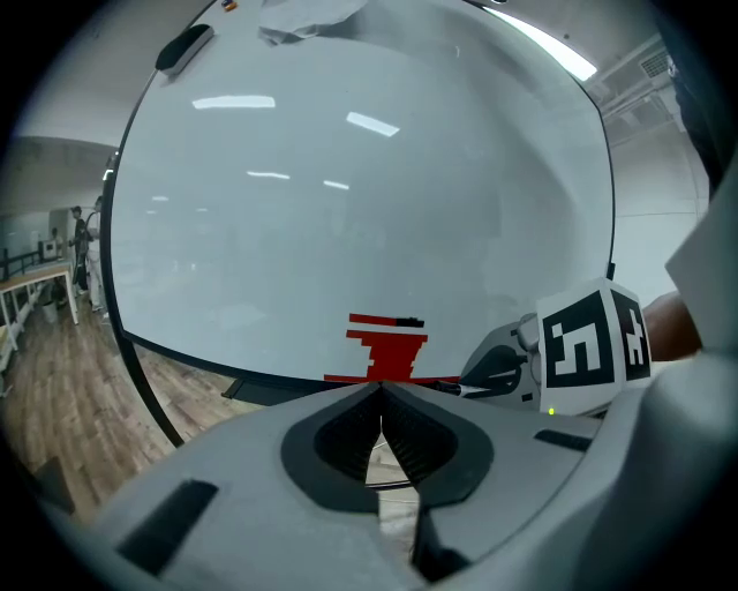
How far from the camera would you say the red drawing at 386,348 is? Maybe 218 mm.
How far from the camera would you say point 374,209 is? Maybe 173 mm.
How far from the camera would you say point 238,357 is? Maybe 198 mm.
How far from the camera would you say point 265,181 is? Maybe 151 mm.
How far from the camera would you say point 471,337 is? Maybe 230 mm.
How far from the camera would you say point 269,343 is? Maybe 198 mm.
